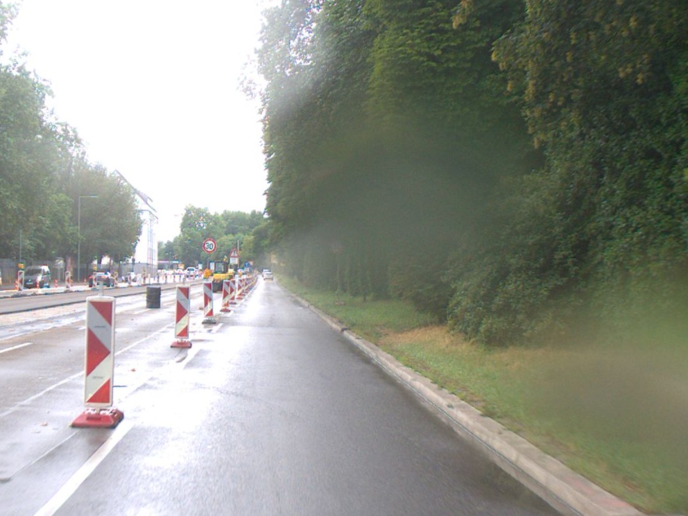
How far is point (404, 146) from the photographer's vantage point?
2572 cm

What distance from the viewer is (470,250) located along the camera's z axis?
21.3m

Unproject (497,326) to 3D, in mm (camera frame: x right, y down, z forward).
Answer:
(2724, 1166, 20112)

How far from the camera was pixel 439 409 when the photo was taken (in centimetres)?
1254

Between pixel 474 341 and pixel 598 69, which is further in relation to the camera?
pixel 598 69

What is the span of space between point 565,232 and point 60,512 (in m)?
14.6

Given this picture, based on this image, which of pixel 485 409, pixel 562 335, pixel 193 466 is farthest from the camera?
pixel 562 335

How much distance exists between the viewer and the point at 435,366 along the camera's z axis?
56.2ft

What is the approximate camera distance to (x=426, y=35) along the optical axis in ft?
84.6

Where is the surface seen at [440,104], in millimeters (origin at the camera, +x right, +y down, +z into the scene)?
(2212, -3385, 26156)

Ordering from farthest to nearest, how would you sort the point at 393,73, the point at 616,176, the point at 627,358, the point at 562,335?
the point at 393,73 > the point at 562,335 > the point at 616,176 > the point at 627,358

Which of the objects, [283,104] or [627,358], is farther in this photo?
[283,104]

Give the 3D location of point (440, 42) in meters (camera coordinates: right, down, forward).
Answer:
(2.20, -4.69, 25.86)

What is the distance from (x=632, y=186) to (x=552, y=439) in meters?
10.1

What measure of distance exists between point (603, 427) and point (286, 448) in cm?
260

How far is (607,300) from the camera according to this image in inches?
779

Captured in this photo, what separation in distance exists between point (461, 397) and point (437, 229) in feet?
44.6

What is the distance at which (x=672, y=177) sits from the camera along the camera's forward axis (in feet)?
59.3

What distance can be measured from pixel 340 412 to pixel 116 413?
2441 mm

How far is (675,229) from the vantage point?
17645 millimetres

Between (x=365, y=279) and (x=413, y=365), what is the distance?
3521 centimetres

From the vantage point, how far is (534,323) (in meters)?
20.0
